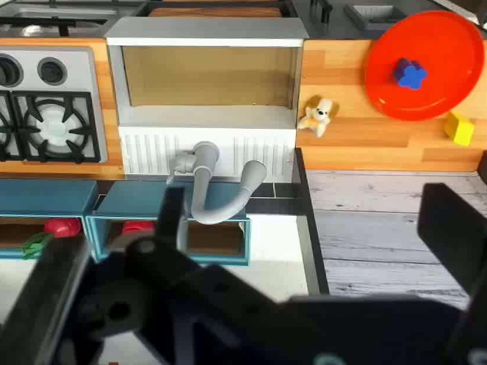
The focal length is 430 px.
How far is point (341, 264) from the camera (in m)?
0.62
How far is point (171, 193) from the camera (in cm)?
14.5
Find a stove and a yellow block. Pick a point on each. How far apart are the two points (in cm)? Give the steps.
Stove: at (11, 104), depth ≈ 77.3 cm
Yellow block: at (460, 129), depth ≈ 72.2 cm
Gap across the image ≈ 77.8 cm
Depth gap = 77.3 − 72.2 = 5.1 cm
Distance = √(gap across the image² + depth gap²) = √(77.8² + 5.1²) = 78.0 cm
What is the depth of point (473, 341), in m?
0.07
